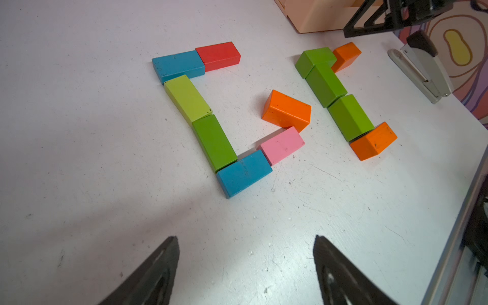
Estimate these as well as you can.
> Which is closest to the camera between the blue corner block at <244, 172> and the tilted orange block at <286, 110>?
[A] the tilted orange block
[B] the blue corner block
B
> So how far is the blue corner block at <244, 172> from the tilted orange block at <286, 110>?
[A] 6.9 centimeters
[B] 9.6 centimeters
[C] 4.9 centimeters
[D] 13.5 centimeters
B
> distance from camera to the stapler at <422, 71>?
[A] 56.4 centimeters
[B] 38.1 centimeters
B
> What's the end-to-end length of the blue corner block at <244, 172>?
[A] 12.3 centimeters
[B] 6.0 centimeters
B
